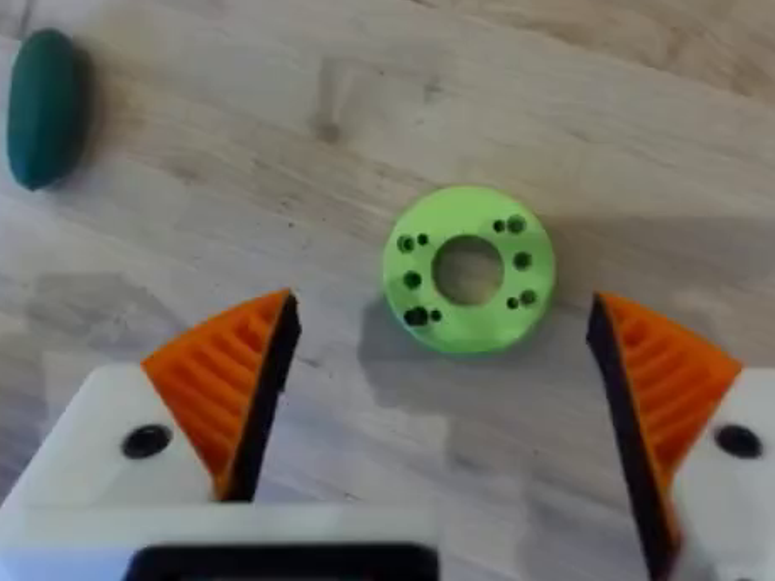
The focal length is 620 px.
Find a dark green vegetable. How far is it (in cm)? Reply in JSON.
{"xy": [49, 73], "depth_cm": 33.6}
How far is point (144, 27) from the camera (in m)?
0.356
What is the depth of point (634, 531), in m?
0.331
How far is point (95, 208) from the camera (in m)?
0.360
